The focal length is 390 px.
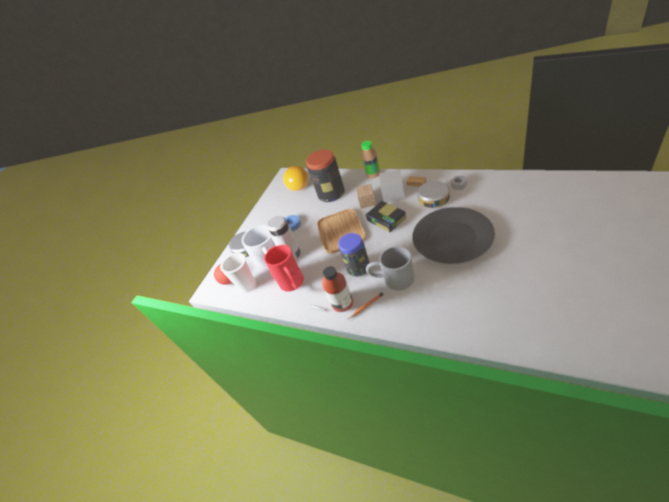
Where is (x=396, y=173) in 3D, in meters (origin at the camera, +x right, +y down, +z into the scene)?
(0.179, -0.222, 1.134)

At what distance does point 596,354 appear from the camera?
28.36 inches

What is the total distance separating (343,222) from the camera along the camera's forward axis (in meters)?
1.139

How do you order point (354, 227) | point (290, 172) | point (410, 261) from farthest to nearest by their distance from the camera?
point (290, 172) → point (354, 227) → point (410, 261)

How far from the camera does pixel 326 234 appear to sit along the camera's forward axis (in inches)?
44.14

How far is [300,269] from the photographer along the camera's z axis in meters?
1.057

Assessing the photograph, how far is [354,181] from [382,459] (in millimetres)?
878

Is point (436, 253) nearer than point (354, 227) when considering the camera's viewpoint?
Yes

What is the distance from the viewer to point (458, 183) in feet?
3.606

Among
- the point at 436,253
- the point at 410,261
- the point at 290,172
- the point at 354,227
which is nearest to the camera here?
the point at 410,261

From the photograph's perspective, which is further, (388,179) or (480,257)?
(388,179)

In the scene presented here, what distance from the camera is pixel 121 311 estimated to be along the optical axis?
223.1cm

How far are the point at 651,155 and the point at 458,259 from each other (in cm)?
150.8

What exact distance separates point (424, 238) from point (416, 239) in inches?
0.88

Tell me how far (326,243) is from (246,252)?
0.766ft

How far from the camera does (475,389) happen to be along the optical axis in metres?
0.645

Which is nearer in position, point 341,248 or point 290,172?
point 341,248

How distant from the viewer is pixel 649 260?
0.819m

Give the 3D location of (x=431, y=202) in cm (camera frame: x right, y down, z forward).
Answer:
(26.4, -13.0, 106.8)

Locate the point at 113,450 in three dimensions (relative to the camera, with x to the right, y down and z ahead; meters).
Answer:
(-0.929, 0.838, 1.658)

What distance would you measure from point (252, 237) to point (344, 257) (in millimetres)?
310

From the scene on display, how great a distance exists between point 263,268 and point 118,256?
1.946 meters

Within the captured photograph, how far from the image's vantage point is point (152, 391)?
1.808 m
